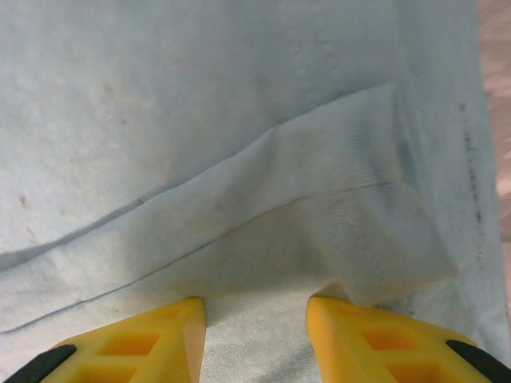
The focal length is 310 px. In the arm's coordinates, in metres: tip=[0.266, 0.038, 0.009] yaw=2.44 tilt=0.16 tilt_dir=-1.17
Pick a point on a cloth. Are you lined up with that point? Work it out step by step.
Cloth: at (155, 91)
Going straight down, the gripper lands at: (260, 309)
Offset right in the image ≈ -0.023 m
Offset up in the image ≈ 0.063 m
Image right, in the arm's axes = (cos(yaw), sin(yaw)) = (cos(2.44), sin(2.44)) = (-0.764, 0.645)
Image up, in the arm's axes = (-sin(yaw), cos(yaw)) = (-0.645, -0.764)
Move = offset right · image right + offset up · image up = -0.023 · (-0.764, 0.645) + 0.063 · (-0.645, -0.764) = (-0.023, -0.063) m
Goal = tip + move = (0.266, 0.038) + (-0.023, -0.063) = (0.243, -0.025) m
Distance to move = √((-0.023)² + (-0.063)²) = 0.067 m
Lined up (within 0.02 m)? 0.067 ≥ 0.02, so no
